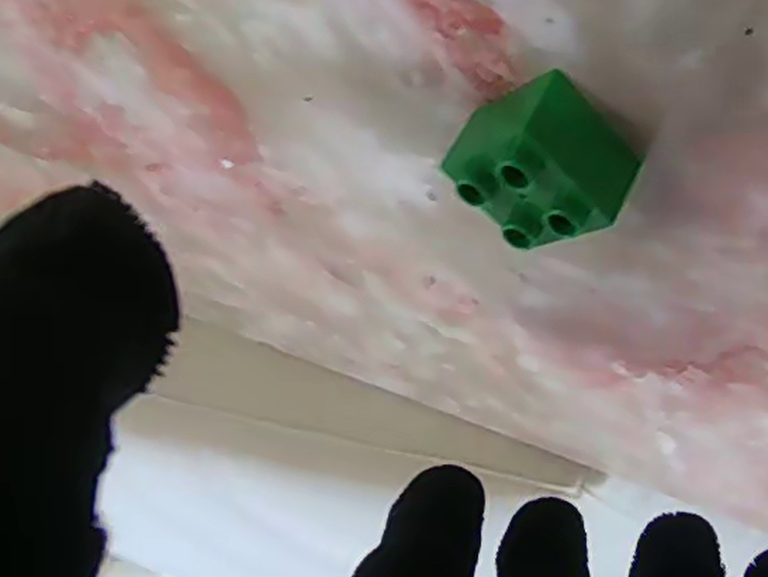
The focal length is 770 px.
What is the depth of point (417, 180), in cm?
24.5
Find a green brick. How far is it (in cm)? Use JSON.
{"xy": [542, 159], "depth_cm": 17.9}
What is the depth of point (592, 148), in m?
0.184
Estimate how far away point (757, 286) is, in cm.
21.8
